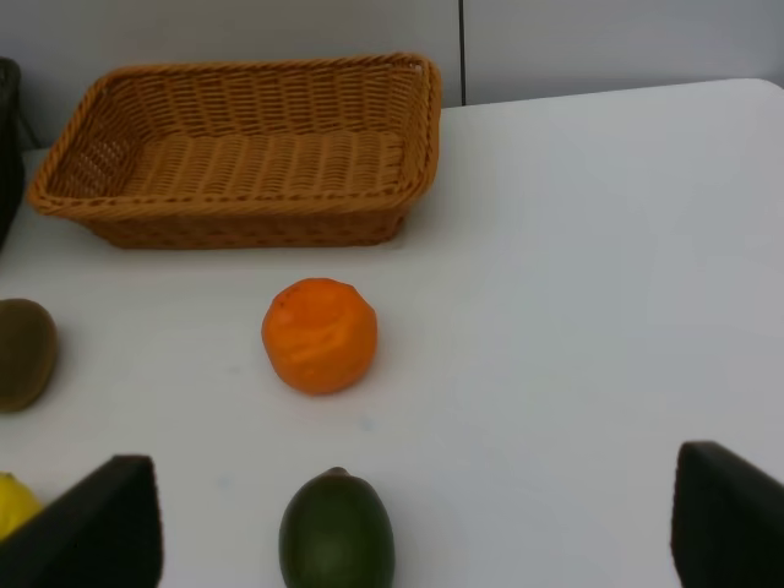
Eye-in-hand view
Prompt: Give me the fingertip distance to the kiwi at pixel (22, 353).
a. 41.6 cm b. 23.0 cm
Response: a

